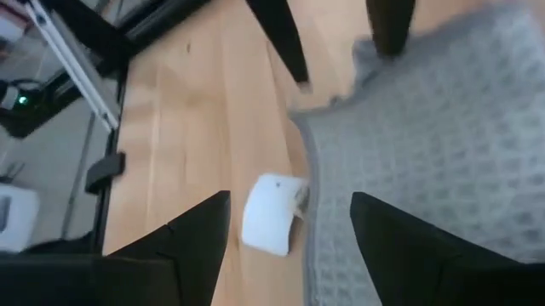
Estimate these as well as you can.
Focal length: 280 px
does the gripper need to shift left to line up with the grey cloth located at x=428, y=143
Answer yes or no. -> No
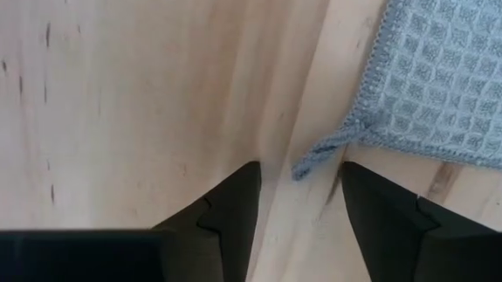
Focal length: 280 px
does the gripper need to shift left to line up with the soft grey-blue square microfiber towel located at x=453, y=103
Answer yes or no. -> No
